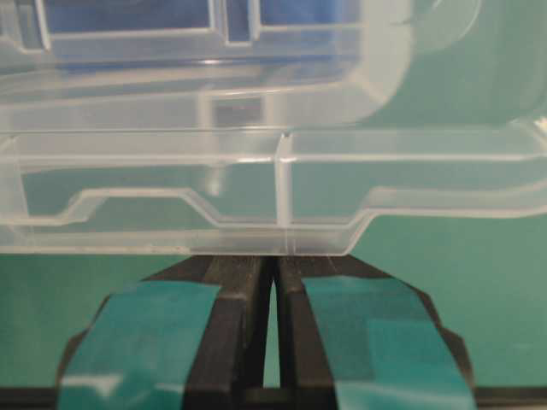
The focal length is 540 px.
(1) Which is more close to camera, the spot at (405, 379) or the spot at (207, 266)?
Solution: spot at (405, 379)
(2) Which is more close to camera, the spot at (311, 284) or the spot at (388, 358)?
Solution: spot at (388, 358)
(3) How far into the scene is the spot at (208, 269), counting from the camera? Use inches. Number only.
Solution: 3.9
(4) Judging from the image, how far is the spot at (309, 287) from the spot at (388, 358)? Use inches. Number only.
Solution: 0.9
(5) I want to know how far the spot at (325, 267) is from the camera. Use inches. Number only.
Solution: 4.0
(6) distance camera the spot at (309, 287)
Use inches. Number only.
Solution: 3.6
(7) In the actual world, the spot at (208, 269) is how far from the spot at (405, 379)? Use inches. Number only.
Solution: 1.7
